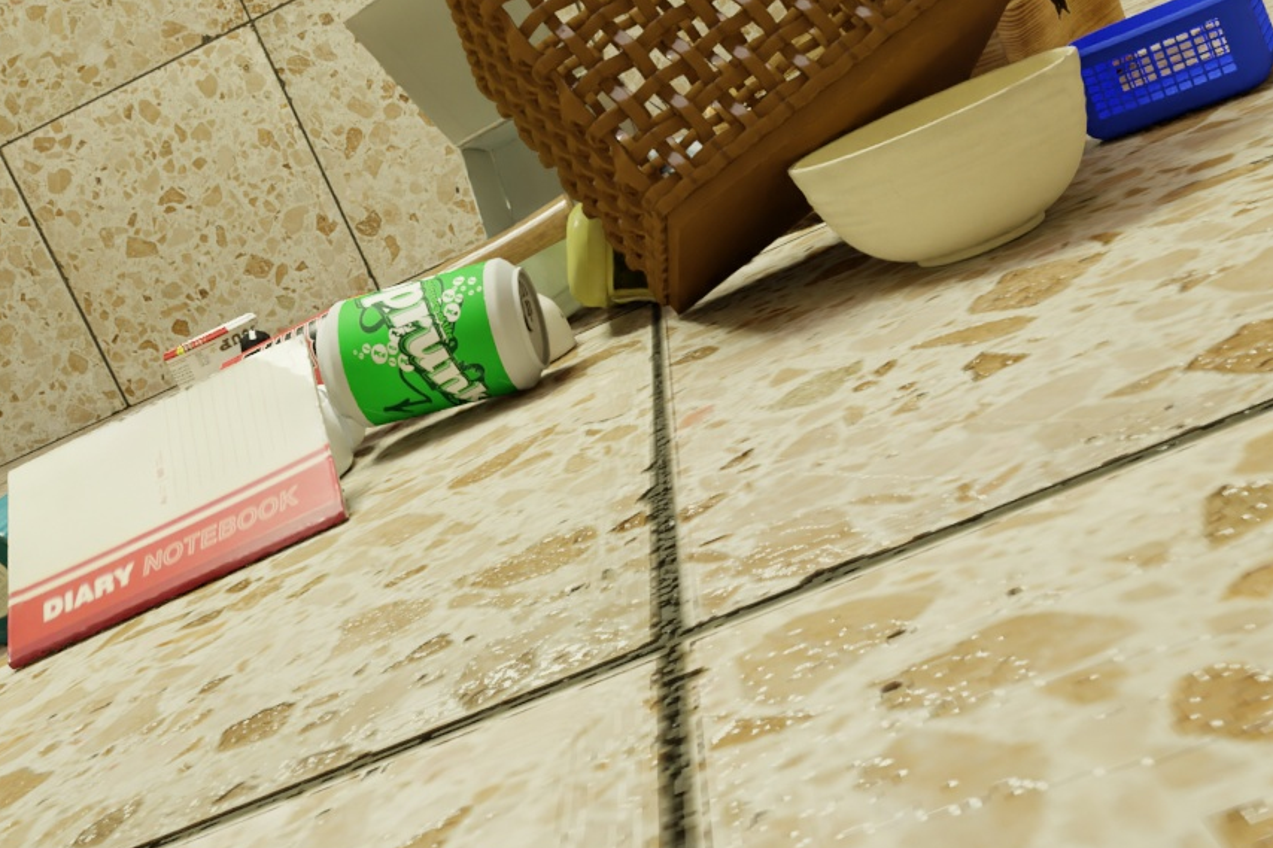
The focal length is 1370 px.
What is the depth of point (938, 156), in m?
0.66
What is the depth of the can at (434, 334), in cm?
90.4
